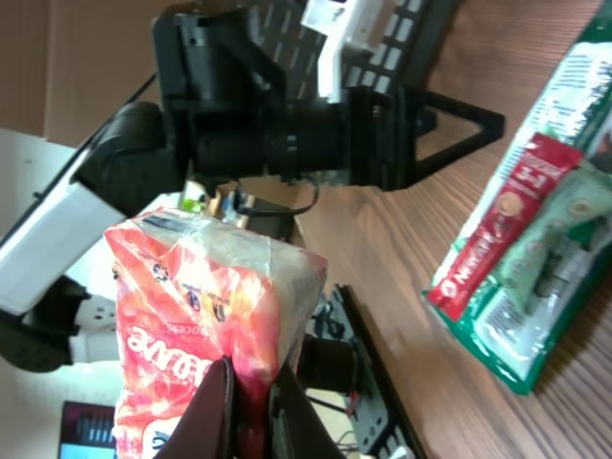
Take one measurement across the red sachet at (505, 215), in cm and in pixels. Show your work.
Real size ≈ 15.0 cm
Opposite edges: (436, 306), (561, 143)
Size in the image = √((561 - 436)² + (306 - 143)²) = 205 px
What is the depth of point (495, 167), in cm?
39.0
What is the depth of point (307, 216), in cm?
88.8
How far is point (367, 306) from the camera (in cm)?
56.4
